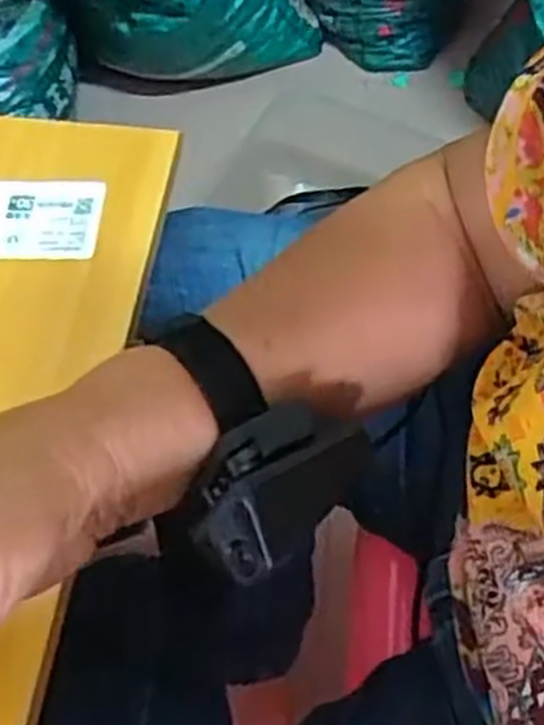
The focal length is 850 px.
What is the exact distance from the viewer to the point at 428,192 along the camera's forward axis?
0.357 meters

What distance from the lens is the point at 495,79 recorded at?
3.367 feet

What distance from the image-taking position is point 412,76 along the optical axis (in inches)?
44.55

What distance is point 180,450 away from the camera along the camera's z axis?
0.296m

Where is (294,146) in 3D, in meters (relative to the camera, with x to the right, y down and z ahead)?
(0.031, -0.292, 1.122)

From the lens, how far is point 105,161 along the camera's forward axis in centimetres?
47.2

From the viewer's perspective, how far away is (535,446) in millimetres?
274

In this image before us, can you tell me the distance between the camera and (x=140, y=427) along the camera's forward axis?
0.282 meters

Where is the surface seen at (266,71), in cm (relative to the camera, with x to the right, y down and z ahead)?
(-0.7, -41.3, 117.0)

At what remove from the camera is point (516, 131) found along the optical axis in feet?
0.972

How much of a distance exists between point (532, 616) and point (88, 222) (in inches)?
11.66

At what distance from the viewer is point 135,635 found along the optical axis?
51.9 centimetres

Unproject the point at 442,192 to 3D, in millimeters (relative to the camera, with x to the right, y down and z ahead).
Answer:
(74, -74, 355)
